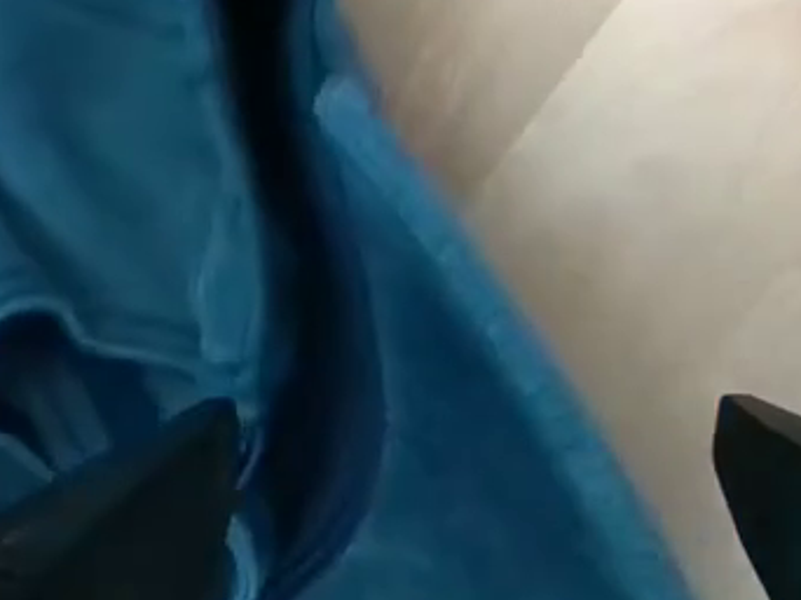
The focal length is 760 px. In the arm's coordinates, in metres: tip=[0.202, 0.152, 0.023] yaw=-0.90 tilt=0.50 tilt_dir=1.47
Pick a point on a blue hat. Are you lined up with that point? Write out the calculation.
Blue hat: at (92, 273)
Going straight down, the gripper lands at: (514, 400)
Gap right in the picture ≈ -0.077 m
Gap up in the picture ≈ 0.022 m
Picture right, in the arm's axes = (cos(yaw), sin(yaw)) = (cos(-0.90), sin(-0.90)) = (0.622, -0.783)
Picture up, in the arm's axes = (-sin(yaw), cos(yaw)) = (0.783, 0.622)
Move = gap right × picture right + gap up × picture up = -0.077 × (0.622, -0.783) + 0.022 × (0.783, 0.622) = (-0.031, 0.074) m
Target = tip + move = (0.202, 0.152) + (-0.031, 0.074) = (0.171, 0.226) m
Length of the move = √((-0.031)² + 0.074²) = 0.080 m
Lined up (within 0.02 m)? 0.080 ≥ 0.02, so no
